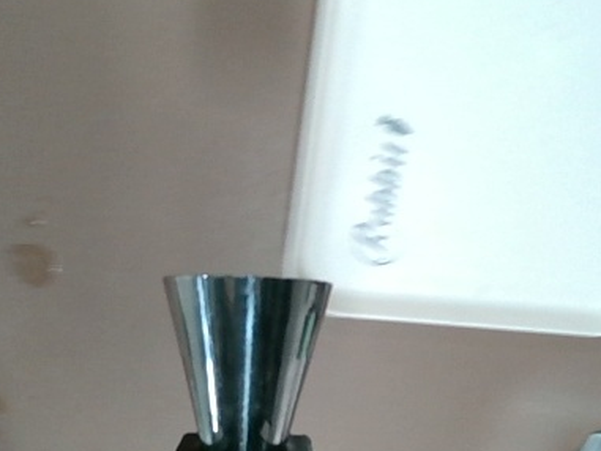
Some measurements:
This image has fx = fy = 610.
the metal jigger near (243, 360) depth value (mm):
129
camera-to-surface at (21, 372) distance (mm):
386
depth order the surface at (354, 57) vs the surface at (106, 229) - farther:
surface at (106, 229)
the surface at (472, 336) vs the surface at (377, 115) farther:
surface at (472, 336)
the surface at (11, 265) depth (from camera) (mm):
345
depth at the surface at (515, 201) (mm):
331
